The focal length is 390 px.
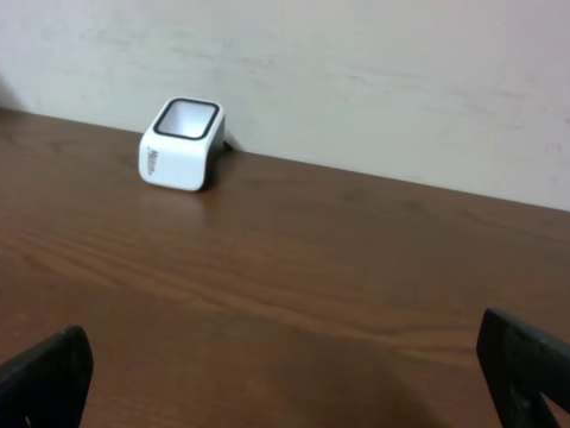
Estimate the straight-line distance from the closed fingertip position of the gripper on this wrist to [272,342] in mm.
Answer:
221

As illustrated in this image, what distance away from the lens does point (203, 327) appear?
31.0cm

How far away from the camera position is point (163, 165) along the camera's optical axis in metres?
0.476

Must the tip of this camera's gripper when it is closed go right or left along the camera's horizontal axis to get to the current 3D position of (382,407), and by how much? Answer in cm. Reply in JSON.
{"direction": "right", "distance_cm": 7.1}

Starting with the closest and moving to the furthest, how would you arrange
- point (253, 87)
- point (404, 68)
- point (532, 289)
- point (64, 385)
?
point (64, 385)
point (532, 289)
point (404, 68)
point (253, 87)

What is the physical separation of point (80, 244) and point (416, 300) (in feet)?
1.093

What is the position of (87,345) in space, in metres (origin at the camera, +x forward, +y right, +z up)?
(0.095, -0.050, -0.033)

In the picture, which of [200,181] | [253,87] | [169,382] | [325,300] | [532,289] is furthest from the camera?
[253,87]

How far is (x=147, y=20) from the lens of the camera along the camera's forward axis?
54.9 cm

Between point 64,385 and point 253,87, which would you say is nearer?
point 64,385

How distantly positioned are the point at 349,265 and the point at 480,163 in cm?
29.9

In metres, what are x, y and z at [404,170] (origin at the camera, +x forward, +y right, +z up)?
(0.591, 0.181, 0.066)

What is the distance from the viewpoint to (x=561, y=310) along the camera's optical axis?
0.383 metres

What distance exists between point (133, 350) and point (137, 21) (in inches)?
18.82

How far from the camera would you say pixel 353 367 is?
0.966ft

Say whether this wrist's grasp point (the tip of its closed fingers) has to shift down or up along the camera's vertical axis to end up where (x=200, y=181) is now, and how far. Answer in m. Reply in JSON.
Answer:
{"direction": "up", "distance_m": 0.075}

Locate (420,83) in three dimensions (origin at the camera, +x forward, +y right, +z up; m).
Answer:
(0.527, 0.185, 0.177)

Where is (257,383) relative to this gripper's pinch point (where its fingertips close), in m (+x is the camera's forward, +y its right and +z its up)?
(0.178, -0.017, -0.086)

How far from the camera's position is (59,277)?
0.335 metres

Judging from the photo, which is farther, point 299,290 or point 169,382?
point 299,290

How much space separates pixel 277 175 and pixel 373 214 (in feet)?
0.497

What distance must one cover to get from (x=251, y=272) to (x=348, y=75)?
0.322 metres

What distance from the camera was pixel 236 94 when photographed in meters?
0.578

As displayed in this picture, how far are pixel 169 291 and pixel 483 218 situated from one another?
42.3 cm

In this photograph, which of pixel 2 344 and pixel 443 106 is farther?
pixel 443 106

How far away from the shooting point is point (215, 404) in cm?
25.5

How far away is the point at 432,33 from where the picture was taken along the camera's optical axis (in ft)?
1.625
